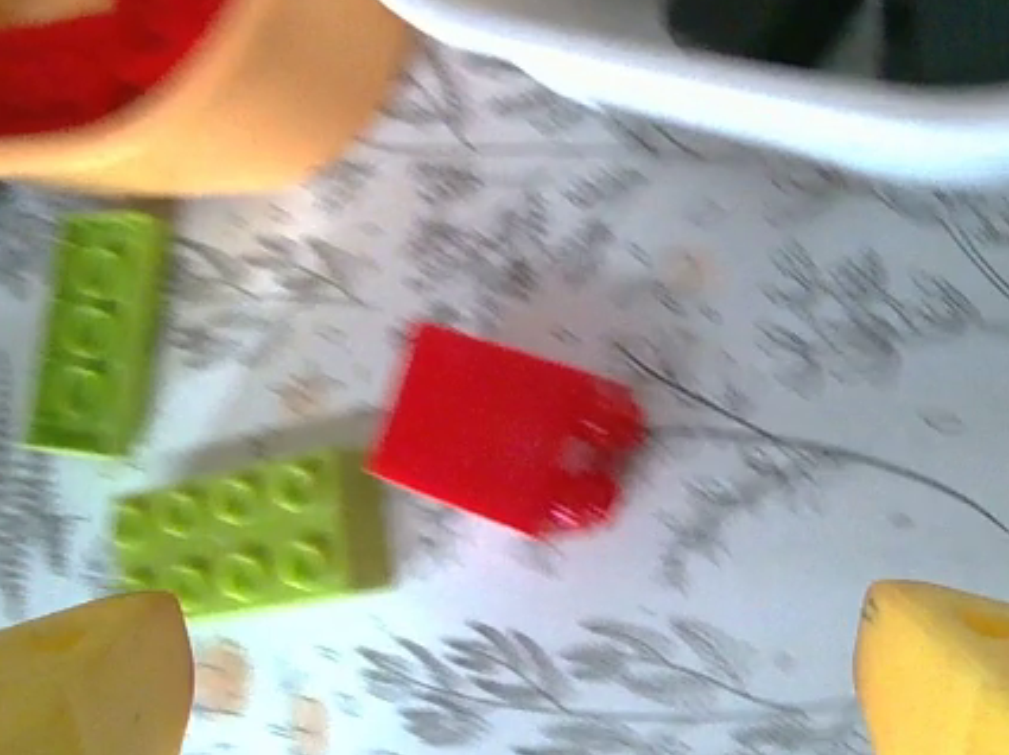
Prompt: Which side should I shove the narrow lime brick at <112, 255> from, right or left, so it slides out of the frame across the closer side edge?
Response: Right

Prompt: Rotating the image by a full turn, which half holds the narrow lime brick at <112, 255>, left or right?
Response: Left

